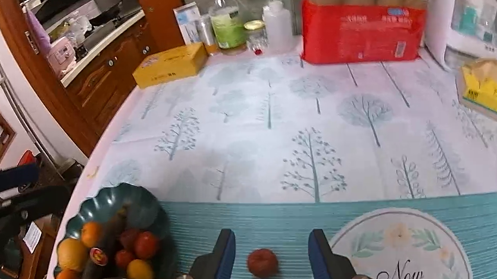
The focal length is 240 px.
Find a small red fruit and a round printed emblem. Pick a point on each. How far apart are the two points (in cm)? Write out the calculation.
Small red fruit: pixel (263, 263), depth ≈ 22.8 cm
Round printed emblem: pixel (400, 256), depth ≈ 23.1 cm
Gap in the image plane ≈ 15.4 cm
Depth gap = 23.1 - 22.8 = 0.3 cm
Straight-line distance = √(gap in the image plane² + depth gap²) = √(15.4² + 0.3²) = 15.4 cm
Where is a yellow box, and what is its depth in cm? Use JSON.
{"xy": [171, 65], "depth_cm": 49.2}
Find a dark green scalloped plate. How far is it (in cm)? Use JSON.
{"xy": [145, 201], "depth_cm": 29.5}
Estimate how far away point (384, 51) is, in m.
0.429
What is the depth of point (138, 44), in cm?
142.4
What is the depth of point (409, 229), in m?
0.247
